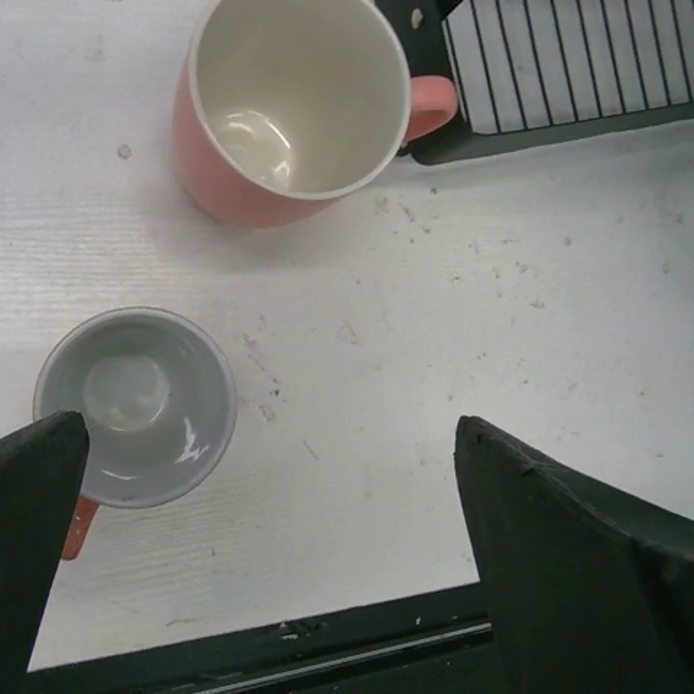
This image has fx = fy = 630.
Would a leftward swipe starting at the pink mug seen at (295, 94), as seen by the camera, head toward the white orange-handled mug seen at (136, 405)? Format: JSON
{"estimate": "yes"}
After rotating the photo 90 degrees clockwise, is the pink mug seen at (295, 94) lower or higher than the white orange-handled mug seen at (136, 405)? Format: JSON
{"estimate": "lower"}
